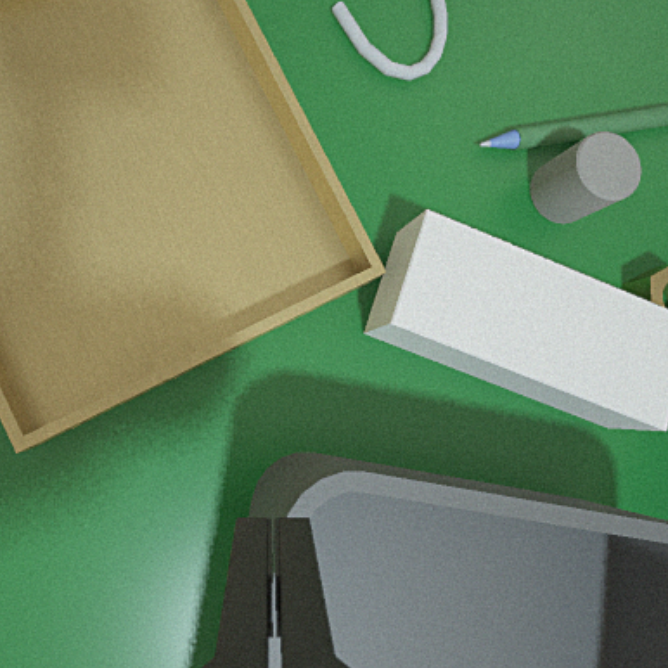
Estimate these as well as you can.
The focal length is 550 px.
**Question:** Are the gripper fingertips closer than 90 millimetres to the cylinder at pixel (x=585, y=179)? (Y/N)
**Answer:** N

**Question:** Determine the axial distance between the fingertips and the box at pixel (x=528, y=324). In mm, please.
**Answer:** 111 millimetres or so.

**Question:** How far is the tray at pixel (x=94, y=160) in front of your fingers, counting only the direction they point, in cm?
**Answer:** 15.0 centimetres along the approach axis.

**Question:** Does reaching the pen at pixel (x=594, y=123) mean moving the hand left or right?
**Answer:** The answer is right.

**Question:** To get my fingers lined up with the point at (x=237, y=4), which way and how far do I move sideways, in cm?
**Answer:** It's 1.5 centimetres to the left.

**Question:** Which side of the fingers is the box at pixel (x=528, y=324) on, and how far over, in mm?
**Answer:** That's 106 millimetres to the right.

